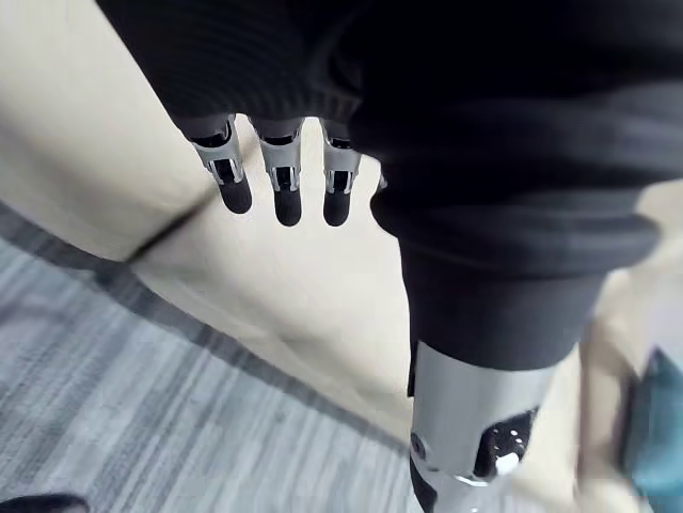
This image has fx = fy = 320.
Check which of the spot at column 282, row 212 and the spot at column 283, row 165 is farther from the camera.
=> The spot at column 282, row 212
Can you estimate how far the spot at column 220, row 87 is from the spot at column 238, row 207?
=> 0.107 m
Which one's further back, the spot at column 220, row 87 or the spot at column 439, row 335?
=> The spot at column 220, row 87
